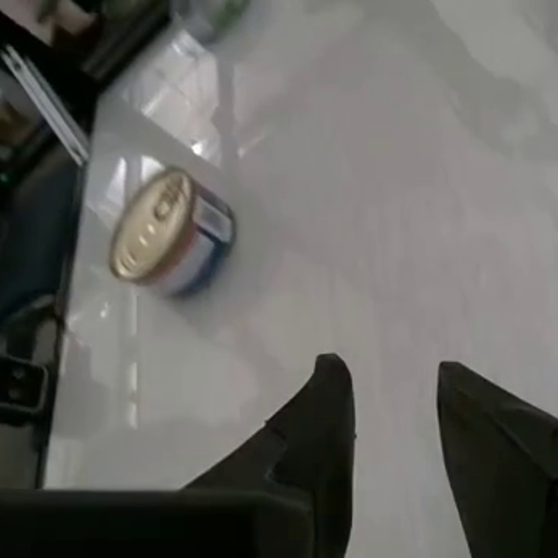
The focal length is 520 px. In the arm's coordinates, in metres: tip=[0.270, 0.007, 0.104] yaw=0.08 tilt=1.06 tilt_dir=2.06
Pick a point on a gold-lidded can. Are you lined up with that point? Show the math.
Gold-lidded can: at (169, 229)
Going straight down, the gripper lands at: (554, 477)
Gap right in the picture ≈ -0.192 m
Gap up in the picture ≈ 0.172 m
Picture right, in the arm's axes = (cos(yaw), sin(yaw)) = (cos(0.08), sin(0.08)) = (0.997, 0.080)
Picture up, in the arm's axes = (-sin(yaw), cos(yaw)) = (-0.080, 0.997)
Move = gap right × picture right + gap up × picture up = -0.192 × (0.997, 0.080) + 0.172 × (-0.080, 0.997) = (-0.205, 0.156) m
New position = tip + move = (0.270, 0.007) + (-0.205, 0.156) = (0.065, 0.163) m
Length of the move = √((-0.205)² + 0.156²) = 0.258 m
Lined up (within 0.02 m)? 0.258 ≥ 0.02, so no
